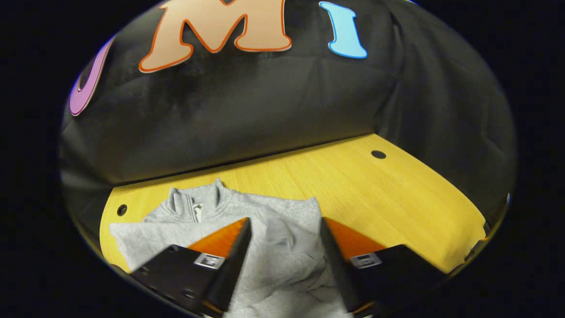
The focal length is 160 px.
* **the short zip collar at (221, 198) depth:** 28.2 cm
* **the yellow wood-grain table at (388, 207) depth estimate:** 25.9 cm
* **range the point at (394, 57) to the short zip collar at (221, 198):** 80.6 cm
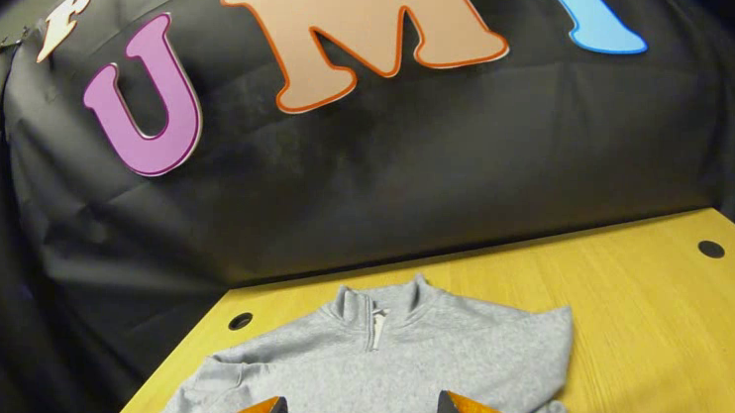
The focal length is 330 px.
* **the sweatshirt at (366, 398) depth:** 26.6 cm
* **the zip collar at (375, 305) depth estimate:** 44.0 cm
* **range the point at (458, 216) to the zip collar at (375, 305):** 21.1 cm
